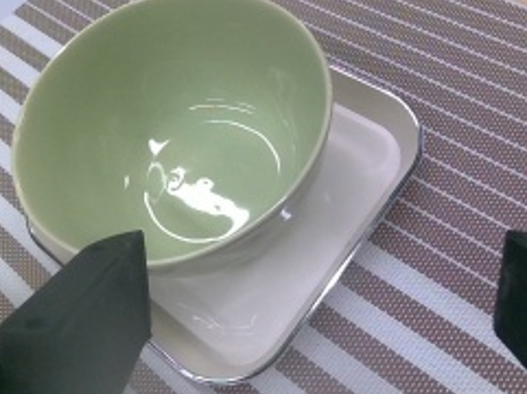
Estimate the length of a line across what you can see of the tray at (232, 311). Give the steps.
True size ≈ 14.9 cm
Edges: (173, 364), (401, 103)
Size in the image = √((401 − 173)² + (364 − 103)²) = 347 px
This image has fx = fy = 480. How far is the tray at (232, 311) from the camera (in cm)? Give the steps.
Depth = focal length × true size ÷ size in the image = 480 × 14.9 ÷ 347 = 20.6 cm
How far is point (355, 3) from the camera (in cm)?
26.7
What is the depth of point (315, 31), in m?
0.26
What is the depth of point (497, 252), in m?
0.20
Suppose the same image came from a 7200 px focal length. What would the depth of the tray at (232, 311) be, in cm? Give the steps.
Depth = focal length × true size ÷ size in the image = 7200 × 14.9 ÷ 347 = 309.2 cm
